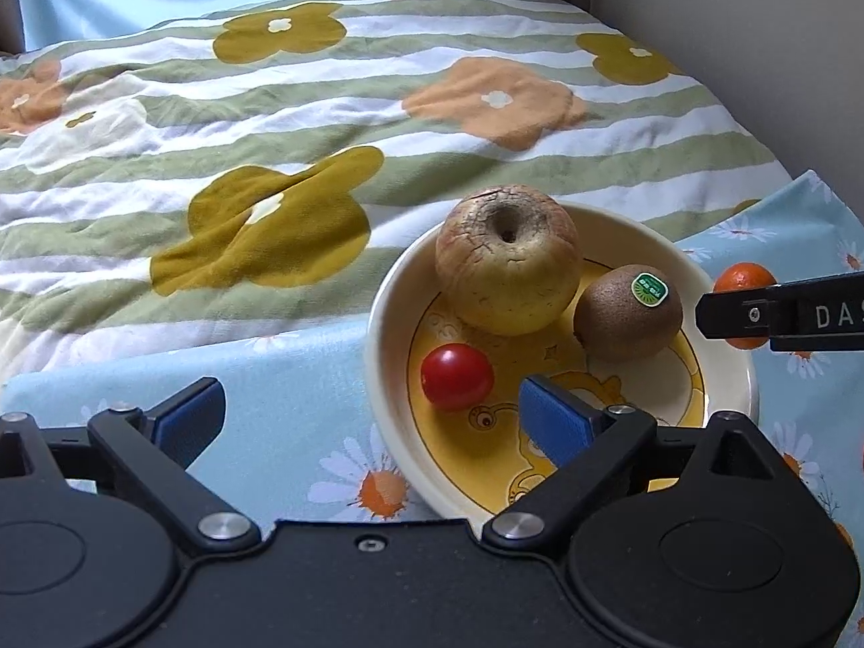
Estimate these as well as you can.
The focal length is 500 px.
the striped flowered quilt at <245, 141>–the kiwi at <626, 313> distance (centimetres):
59.9
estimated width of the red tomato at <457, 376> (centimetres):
3.3
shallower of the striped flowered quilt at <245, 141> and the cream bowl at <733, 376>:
cream bowl
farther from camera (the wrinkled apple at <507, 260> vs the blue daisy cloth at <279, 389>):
blue daisy cloth
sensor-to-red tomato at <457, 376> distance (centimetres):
21.0
